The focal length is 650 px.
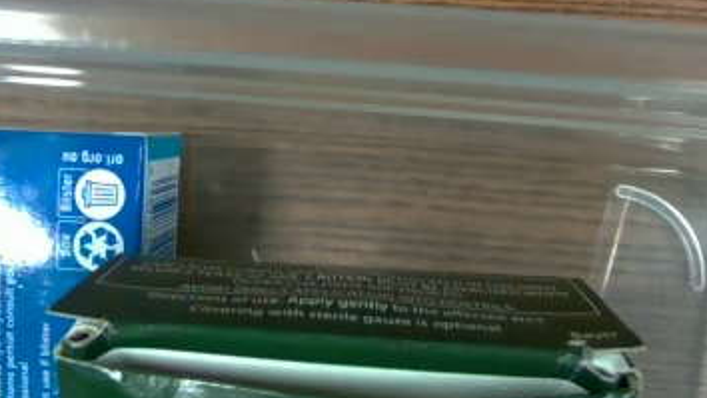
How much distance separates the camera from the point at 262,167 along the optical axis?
152 millimetres

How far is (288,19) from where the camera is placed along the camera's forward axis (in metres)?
0.15

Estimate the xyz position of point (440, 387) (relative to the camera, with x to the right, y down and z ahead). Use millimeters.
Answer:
(9, 19, 64)

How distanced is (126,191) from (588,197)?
3.99 inches

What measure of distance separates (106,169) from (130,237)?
0.043ft

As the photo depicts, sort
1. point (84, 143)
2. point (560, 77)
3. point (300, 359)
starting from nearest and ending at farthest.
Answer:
point (300, 359)
point (84, 143)
point (560, 77)

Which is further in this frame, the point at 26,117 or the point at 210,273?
the point at 26,117

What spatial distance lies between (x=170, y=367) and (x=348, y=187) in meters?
0.09

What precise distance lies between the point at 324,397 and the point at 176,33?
110 mm

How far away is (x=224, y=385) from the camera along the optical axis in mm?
63

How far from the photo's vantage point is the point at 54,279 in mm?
118

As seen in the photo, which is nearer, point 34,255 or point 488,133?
point 34,255

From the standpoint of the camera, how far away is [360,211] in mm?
152

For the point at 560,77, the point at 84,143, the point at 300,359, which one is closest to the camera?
the point at 300,359

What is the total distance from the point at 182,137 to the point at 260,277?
0.264 feet

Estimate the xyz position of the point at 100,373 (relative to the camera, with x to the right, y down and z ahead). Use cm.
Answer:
(-2.5, 1.7, 6.4)

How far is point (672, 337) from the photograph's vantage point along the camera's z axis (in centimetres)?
15.3

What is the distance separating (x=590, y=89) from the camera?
0.488ft

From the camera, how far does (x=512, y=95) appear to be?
14.9cm

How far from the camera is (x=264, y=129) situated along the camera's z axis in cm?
15.1

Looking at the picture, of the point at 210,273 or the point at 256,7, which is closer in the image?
the point at 210,273

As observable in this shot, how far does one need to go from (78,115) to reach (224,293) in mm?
97

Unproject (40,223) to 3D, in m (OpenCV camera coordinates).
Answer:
(-0.057, 0.004, 0.117)
